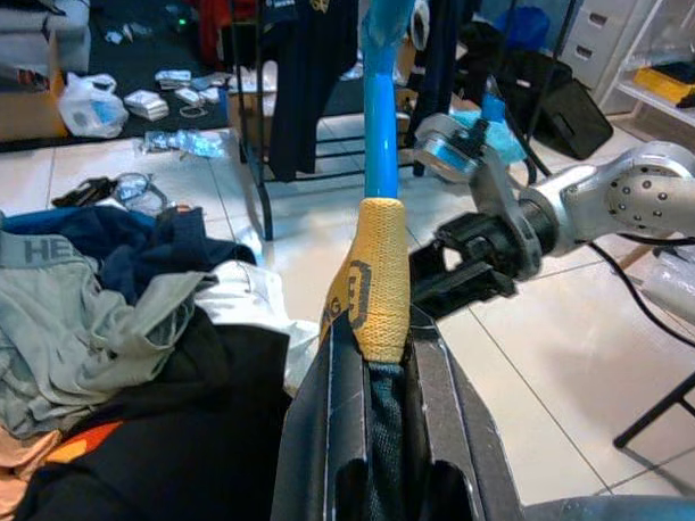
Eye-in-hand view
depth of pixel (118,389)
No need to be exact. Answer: It's 12 inches away.
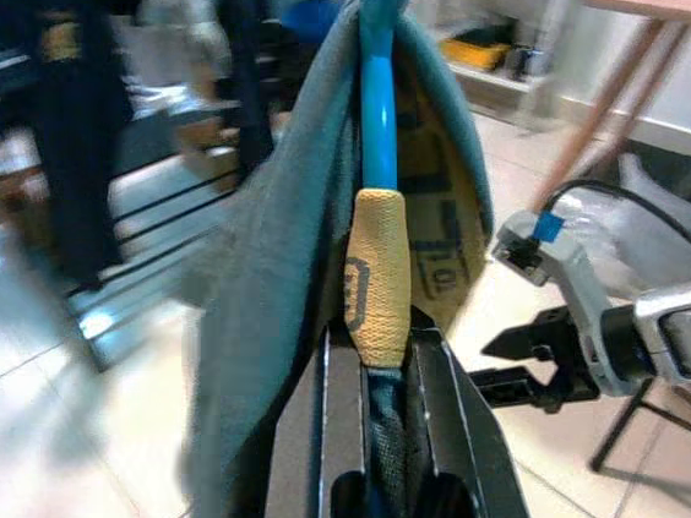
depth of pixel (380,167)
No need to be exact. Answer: It's 4 inches away.
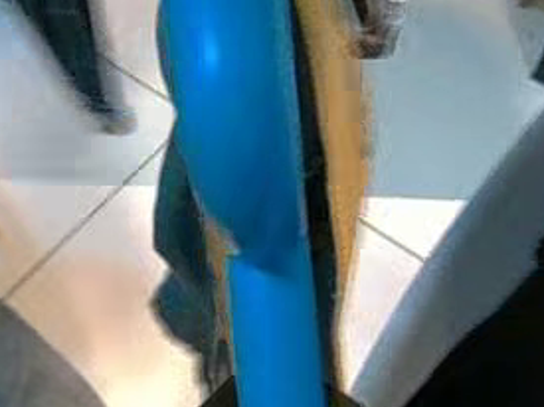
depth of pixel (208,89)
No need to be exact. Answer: It's 2 inches away.
